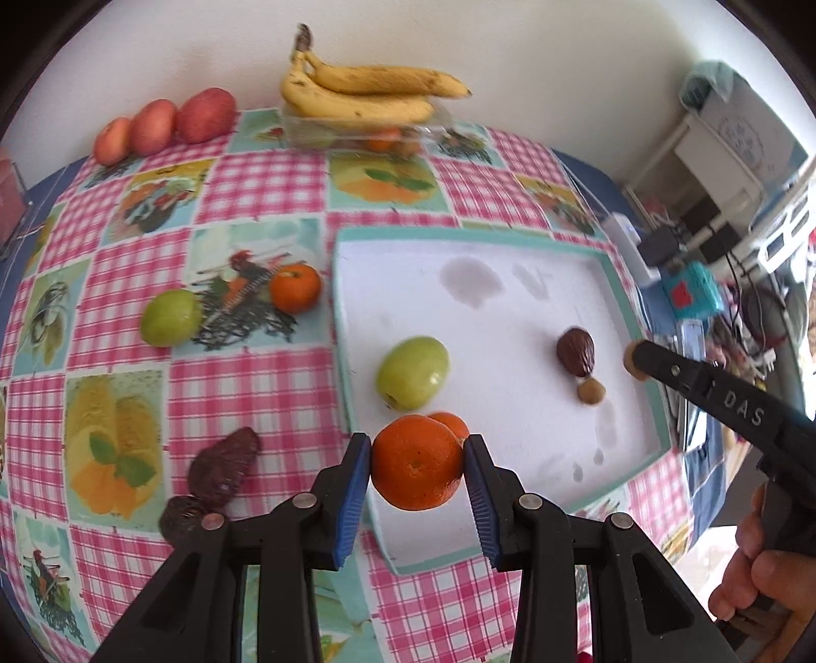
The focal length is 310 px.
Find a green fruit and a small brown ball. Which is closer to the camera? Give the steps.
Green fruit: at (412, 374), depth ≈ 17.2 cm
Small brown ball: at (590, 390), depth ≈ 22.7 cm
Comparison: 17.2 < 22.7
Closer: green fruit
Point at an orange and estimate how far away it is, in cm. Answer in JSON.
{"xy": [417, 457], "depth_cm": 10.5}
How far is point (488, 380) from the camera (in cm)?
22.4
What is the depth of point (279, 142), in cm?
27.0
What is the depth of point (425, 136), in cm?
25.9
